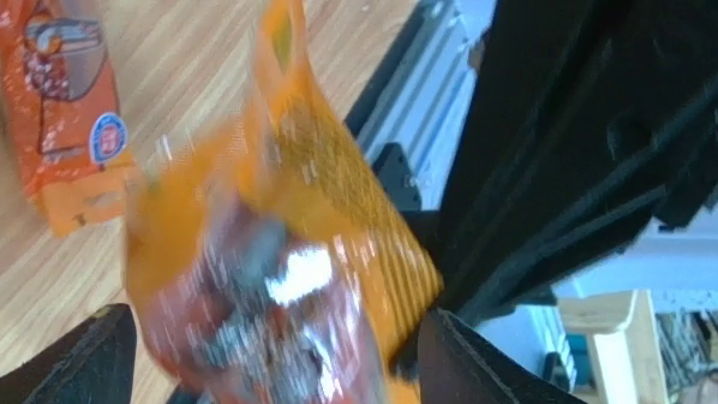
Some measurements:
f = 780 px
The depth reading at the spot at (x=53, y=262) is 34.1 centimetres.
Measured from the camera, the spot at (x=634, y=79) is 15.7 centimetres away.
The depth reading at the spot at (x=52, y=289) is 33.8 centimetres.
